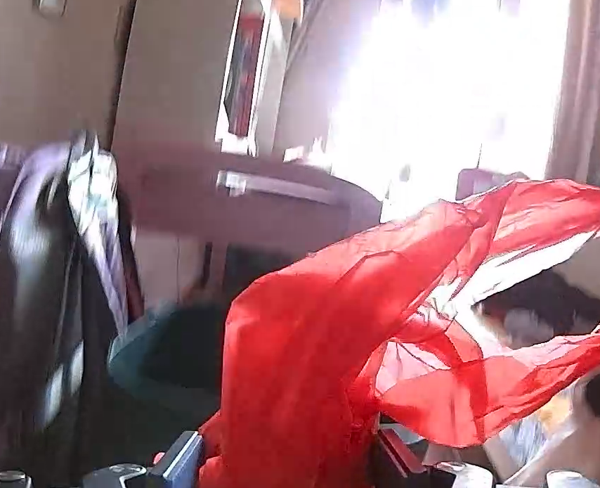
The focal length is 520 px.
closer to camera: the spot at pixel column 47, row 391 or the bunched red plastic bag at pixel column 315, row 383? bunched red plastic bag at pixel column 315, row 383
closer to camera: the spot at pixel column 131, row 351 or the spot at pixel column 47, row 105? spot at pixel column 131, row 351
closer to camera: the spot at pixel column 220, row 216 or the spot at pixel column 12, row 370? spot at pixel column 12, row 370
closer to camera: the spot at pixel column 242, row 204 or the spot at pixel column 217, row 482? spot at pixel column 217, row 482
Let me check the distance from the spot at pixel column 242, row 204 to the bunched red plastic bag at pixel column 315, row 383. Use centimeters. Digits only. 83.1
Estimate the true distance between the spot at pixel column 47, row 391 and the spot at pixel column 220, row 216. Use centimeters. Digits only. 57.6
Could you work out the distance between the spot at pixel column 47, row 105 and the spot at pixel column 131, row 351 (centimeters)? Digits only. 50.4
